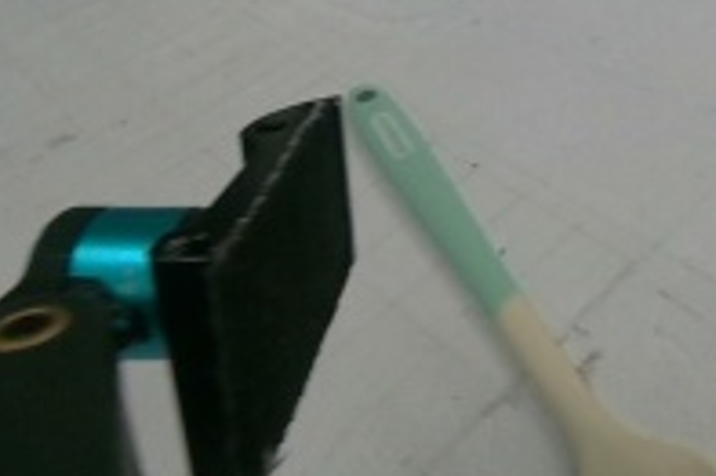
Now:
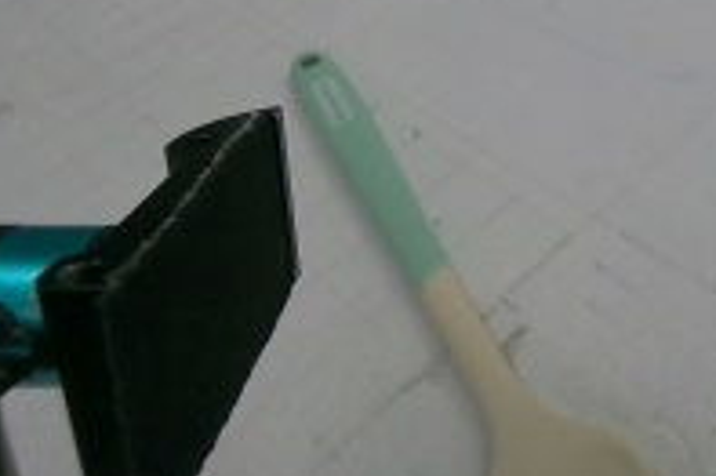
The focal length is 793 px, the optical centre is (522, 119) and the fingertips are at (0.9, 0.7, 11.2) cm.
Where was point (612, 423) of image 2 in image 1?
[691, 442]
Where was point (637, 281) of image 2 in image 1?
[702, 308]
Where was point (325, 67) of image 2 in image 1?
[381, 101]
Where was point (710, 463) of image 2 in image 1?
out of view
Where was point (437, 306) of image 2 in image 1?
[512, 331]
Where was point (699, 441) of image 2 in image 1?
out of view
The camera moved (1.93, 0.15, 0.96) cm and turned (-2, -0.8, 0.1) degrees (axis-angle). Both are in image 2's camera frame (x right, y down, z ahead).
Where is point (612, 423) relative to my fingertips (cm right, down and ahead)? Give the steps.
Match in image 1: (691, 442)
Lens distortion: small
Corrected for the turn = (691, 442) rotated by (2, 0.8, -0.1) degrees = (701, 411)
Shift in x = 701 - 612 = 89 px
Pixels from centre = 701 - 522 = 179 px
Depth = (focal length · move right - pixels from centre · move ahead) / shift = (793 · 1.93 - 179 · 0.96) / 89 = (1530.49 - 171.84) / 89 = 1358.65 / 89 = 15.3 cm
Right of the camera = (x - centre x) · depth / focal length = (612 - 522) · 15.3 / 793 = 1.7 cm
Down from the camera = (y - centre y) · depth / focal length = (423 - 119) · 15.3 / 793 = 5.9 cm
From the fingertips = (right, down, depth) - fingertips = (1.7, 5.9, 15.3) - (0.9, 0.7, 11.2) = (0.8, 5.2, 4.1) cm
Would the fingertips close on that exact spot? no
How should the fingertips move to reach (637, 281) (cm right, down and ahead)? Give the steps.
Match in image 1: (702, 308)
Lens distortion: small
Corrected for the turn = (702, 308) rotated by (2, 0.8, -0.1) degrees = (713, 279)
Shift in x = 713 - 637 = 76 px
Pixels from centre = 713 - 522 = 191 px
Depth = (focal length · move right - pixels from centre · move ahead) / shift = (793 · 1.93 - 191 · 0.96) / 76 = (1530.49 - 183.36) / 76 = 1347.13 / 76 = 17.7 cm
Right of the camera = (x - centre x) · depth / focal length = (637 - 522) · 17.7 / 793 = 2.6 cm
Down from the camera = (y - centre y) · depth / focal length = (281 - 119) · 17.7 / 793 = 3.6 cm
From the fingertips = (right, down, depth) - fingertips = (2.6, 3.6, 17.7) - (0.9, 0.7, 11.2) = (1.7, 2.9, 6.5) cm
Would the fingertips close on that exact spot? no
